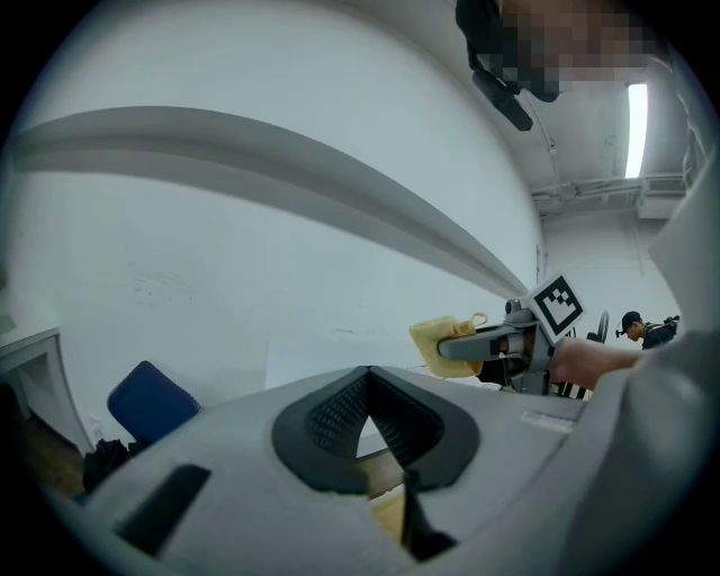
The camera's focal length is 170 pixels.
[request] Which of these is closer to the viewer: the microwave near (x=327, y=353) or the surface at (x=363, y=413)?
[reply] surface at (x=363, y=413)
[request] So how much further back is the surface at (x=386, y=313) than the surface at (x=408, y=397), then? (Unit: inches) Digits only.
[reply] 23.8
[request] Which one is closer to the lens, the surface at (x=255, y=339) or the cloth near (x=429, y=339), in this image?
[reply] cloth near (x=429, y=339)
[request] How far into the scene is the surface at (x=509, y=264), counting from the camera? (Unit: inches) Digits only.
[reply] 40.6
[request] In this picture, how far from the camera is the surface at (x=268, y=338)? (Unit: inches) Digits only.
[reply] 18.5
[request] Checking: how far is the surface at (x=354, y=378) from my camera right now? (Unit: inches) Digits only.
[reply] 3.7
